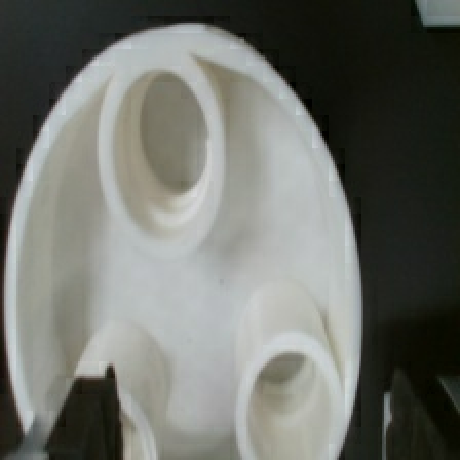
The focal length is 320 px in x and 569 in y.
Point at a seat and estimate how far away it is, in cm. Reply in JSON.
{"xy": [206, 267], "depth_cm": 11.6}
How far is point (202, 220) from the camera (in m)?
0.09
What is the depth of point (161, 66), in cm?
8.1
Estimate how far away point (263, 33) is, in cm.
10.8
